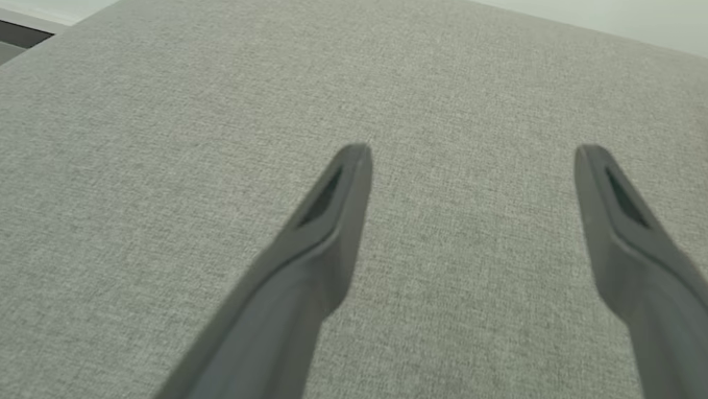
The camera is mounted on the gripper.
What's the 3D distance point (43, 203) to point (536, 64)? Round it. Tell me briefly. That's roughly 0.28 metres.
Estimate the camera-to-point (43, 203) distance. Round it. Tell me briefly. Looks like 0.22 metres.
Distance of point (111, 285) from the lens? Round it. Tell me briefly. About 0.20 metres from the camera.
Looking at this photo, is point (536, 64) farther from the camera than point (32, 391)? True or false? True.
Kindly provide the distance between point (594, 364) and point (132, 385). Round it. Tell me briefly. Best guess: 0.15 metres.
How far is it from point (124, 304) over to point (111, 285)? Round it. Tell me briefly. Best guess: 0.01 metres.
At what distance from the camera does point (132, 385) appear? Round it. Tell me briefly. About 0.17 metres from the camera.
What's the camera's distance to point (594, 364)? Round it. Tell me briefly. I'd say 0.18 metres.
